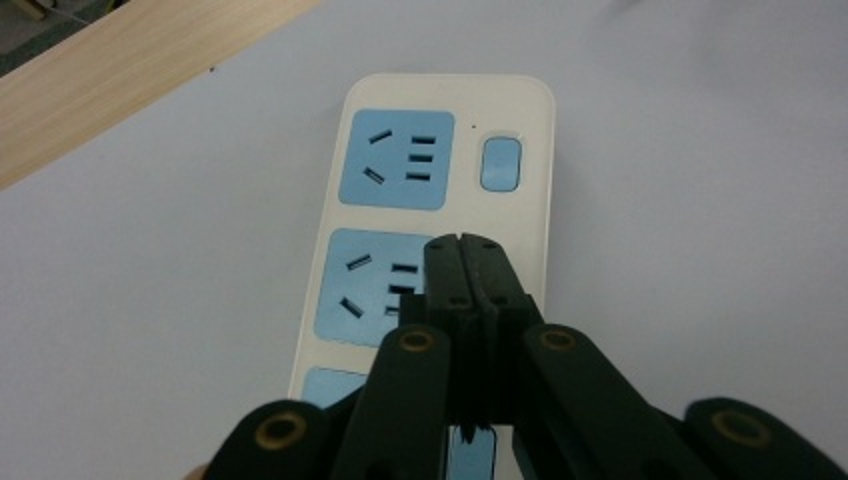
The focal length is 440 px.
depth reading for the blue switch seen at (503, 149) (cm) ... 14
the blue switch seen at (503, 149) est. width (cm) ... 1
